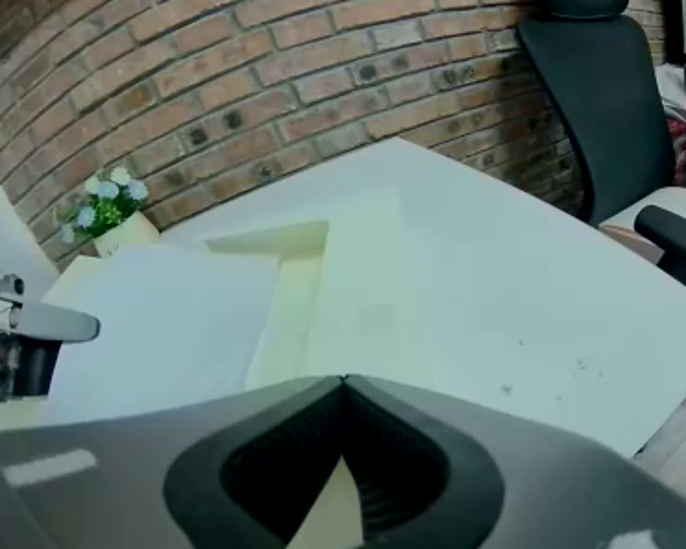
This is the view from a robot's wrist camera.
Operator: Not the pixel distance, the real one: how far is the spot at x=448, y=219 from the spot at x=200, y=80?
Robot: 50.3 centimeters.
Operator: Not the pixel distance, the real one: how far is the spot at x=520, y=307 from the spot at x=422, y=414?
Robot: 14.4 centimeters.
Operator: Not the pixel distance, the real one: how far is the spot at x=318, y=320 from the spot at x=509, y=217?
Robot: 22.0 centimeters.
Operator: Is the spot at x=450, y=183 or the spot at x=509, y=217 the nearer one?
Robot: The spot at x=509, y=217.
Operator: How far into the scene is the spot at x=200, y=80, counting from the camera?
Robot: 41.3 centimeters.
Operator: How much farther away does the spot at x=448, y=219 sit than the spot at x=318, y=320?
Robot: 12.8 centimeters.
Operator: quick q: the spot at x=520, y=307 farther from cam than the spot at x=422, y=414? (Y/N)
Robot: Y.
